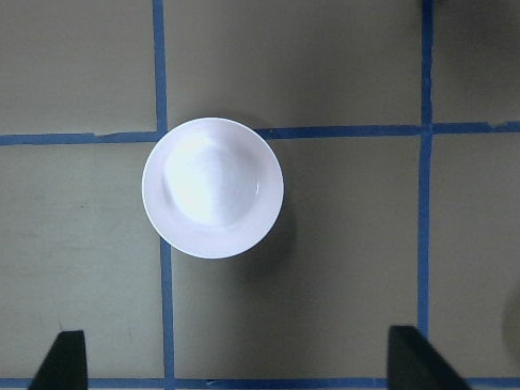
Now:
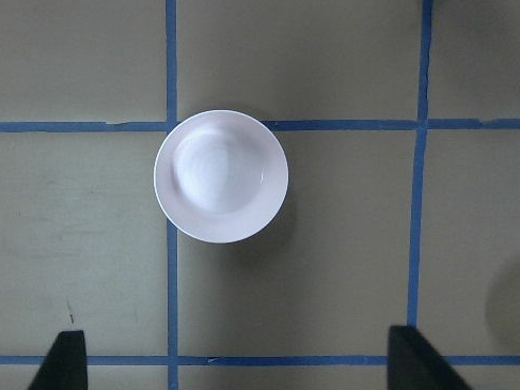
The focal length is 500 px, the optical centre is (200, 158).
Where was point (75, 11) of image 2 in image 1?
[60, 20]
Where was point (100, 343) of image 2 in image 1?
[94, 365]
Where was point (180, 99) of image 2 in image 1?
[170, 108]
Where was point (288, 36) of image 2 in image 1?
[282, 40]
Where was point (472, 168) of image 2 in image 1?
[483, 174]
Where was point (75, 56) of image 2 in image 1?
[61, 66]
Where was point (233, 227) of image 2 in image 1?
[227, 241]
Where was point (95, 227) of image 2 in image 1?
[86, 243]
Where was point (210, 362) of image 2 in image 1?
[209, 385]
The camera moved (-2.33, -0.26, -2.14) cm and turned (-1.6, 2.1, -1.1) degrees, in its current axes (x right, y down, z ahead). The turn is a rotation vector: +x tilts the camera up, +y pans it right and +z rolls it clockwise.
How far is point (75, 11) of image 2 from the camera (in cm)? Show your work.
In image 1: (60, 20)
Lens distortion: small
With the camera's turn undone = (60, 20) rotated by (1.6, -2.1, 1.1) degrees = (42, 0)
Parallax in x = 42 - 75 = -33 px
Pixels from centre = 42 - 200 = -158 px
Depth = (focal length × move right - pixels from centre × move ahead) / parallax = (500 × (-2.33) - (-158) × (-2.14)) / (-33) = (-1165 - 338.12) / (-33) = -1503.12 / (-33) = 45.5 cm
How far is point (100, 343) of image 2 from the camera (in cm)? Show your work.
In image 1: (94, 365)
Lens distortion: small
With the camera's turn undone = (94, 365) rotated by (1.6, -2.1, 1.1) degrees = (72, 348)
Parallax in x = 72 - 100 = -28 px
Pixels from centre = 72 - 200 = -128 px
Depth = (focal length × move right - pixels from centre × move ahead) / parallax = (500 × (-2.33) - (-128) × (-2.14)) / (-28) = (-1165 - 273.92) / (-28) = -1438.92 / (-28) = 51.4 cm
